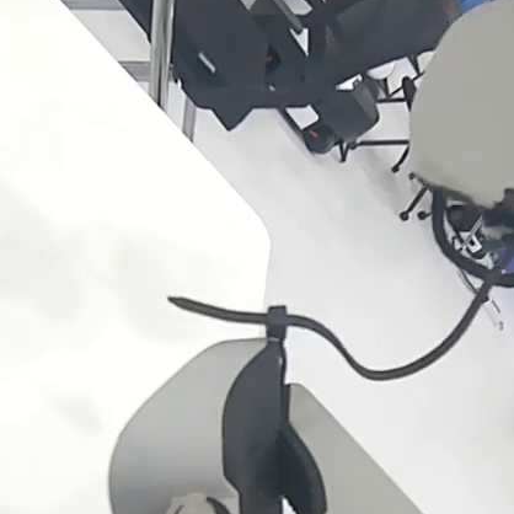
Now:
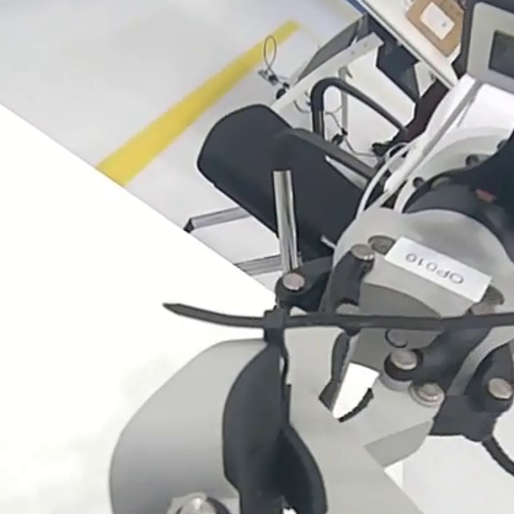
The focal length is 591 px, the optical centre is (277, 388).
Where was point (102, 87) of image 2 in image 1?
out of view
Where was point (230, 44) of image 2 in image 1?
out of view
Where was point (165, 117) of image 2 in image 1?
out of view
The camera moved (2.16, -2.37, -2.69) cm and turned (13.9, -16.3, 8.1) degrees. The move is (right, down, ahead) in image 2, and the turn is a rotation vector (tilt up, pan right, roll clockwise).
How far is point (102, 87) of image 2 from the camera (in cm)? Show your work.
Match in image 1: out of view, so can't triangulate
Estimated depth ≈ 217.9 cm
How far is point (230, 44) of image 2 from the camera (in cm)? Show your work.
Match in image 1: out of view, so can't triangulate
Estimated depth ≈ 336.0 cm
